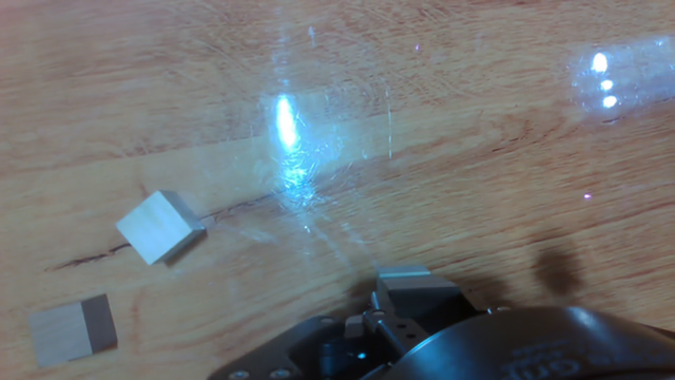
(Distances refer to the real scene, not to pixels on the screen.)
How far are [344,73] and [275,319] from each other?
6.21 inches

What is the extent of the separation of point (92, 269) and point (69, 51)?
13.4 centimetres

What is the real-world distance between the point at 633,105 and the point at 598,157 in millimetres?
41

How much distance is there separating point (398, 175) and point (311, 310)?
9.9 centimetres

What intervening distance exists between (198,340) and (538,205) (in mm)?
225

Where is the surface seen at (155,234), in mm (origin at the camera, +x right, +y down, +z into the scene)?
(-103, 23, 261)

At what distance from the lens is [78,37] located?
29.3 cm

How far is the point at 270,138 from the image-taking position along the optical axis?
0.295 m

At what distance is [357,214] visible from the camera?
11.63 inches

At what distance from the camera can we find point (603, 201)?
301 millimetres

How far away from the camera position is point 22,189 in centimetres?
28.9

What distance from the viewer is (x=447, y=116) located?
29.9cm

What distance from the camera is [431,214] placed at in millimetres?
297

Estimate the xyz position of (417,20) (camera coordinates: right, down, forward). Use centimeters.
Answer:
(4.6, -10.8, 30.0)

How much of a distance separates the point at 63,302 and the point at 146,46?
162 mm

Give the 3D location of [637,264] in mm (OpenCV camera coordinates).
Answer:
(184, 45, 301)

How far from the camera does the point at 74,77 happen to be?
292 mm

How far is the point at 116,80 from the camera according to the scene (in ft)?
0.962
